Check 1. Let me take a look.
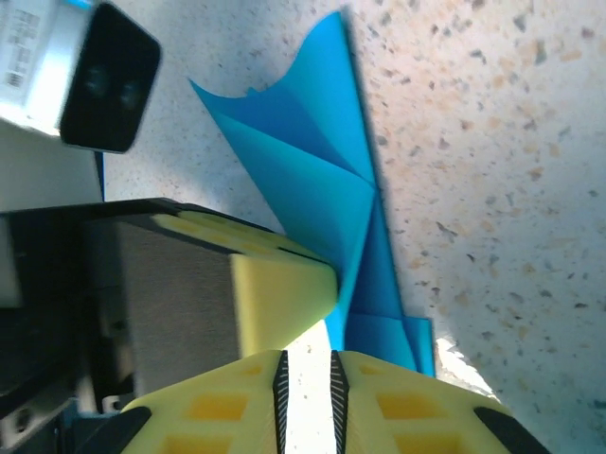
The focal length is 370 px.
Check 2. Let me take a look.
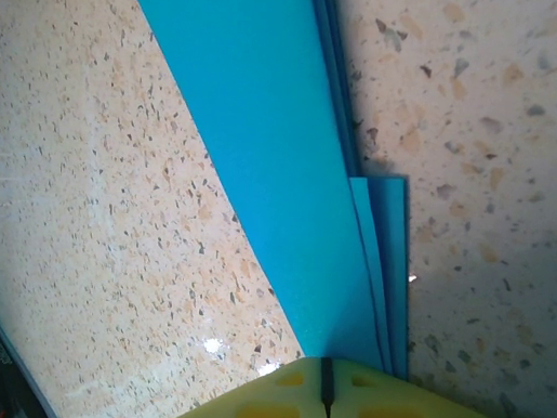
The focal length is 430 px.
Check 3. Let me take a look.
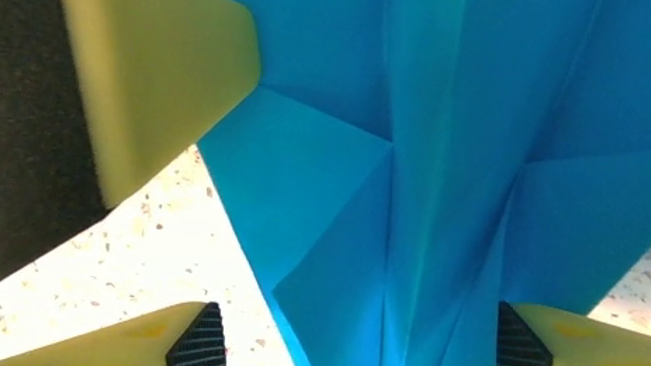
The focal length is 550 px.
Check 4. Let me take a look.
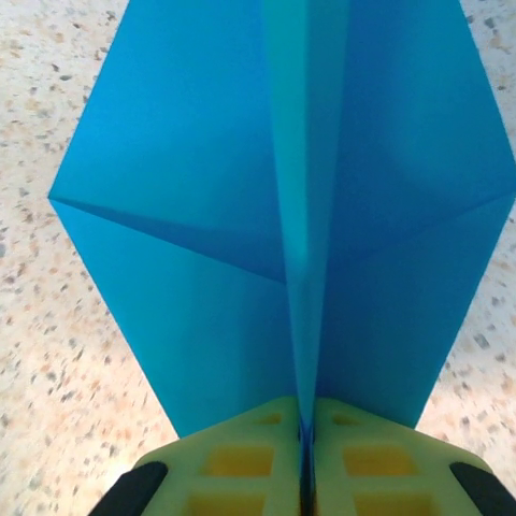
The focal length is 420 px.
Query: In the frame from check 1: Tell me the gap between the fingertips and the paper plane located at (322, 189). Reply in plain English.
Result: The fingertips are 6.2cm from the paper plane located at (322, 189).
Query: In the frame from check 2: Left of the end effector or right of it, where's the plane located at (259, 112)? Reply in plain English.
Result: From what I can see, left.
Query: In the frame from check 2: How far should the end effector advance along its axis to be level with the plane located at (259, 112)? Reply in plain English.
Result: About 2.0cm, forward only.
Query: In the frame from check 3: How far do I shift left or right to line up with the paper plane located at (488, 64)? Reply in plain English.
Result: 1.8cm to the right, more or less.
